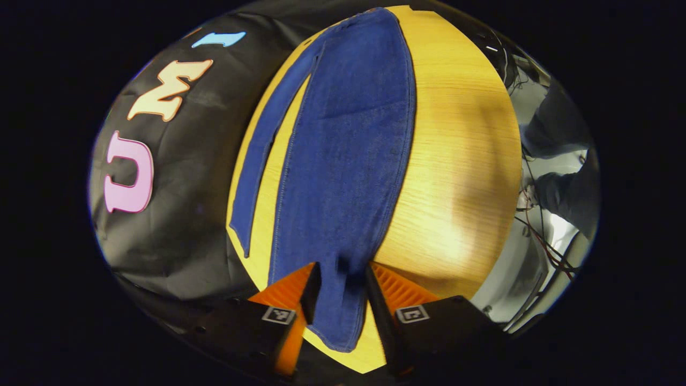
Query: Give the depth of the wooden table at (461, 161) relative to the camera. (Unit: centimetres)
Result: 9.9
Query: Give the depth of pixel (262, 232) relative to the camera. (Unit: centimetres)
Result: 29.7
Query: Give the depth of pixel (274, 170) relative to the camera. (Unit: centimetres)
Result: 29.3
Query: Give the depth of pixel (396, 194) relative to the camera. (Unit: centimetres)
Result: 13.1
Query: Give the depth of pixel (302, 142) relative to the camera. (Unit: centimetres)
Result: 22.7
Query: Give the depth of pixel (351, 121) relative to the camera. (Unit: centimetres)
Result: 17.0
